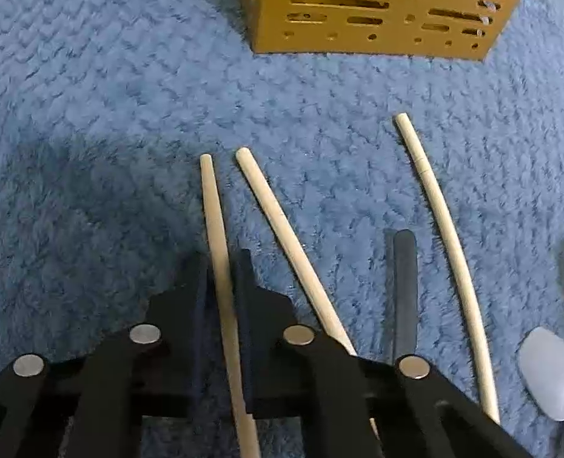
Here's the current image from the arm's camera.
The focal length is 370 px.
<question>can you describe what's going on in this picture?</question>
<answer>a black gripper reaches in from the bottom over a blue textured cloth, with a thin pale stick between its jaws. more pale sticks and a dark grey rounded strip lie nearby, one of the sticks being curved. a yellowish holder with slots and holes is at the top, and part of a whitish rounded object shows at the right edge.</answer>
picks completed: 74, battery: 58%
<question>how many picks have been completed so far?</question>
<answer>74 picks</answer>
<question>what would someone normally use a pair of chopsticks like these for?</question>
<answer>they're normally used for picking up and eating food.</answer>
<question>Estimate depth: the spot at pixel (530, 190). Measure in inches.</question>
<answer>roughly 6.6 inches</answer>
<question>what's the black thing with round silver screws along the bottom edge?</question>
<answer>the gripper's jaws</answer>
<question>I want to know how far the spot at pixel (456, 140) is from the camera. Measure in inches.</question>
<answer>roughly 6.6 inches</answer>
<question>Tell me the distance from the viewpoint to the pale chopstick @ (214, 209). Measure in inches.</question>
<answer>roughly 5.2 inches</answer>
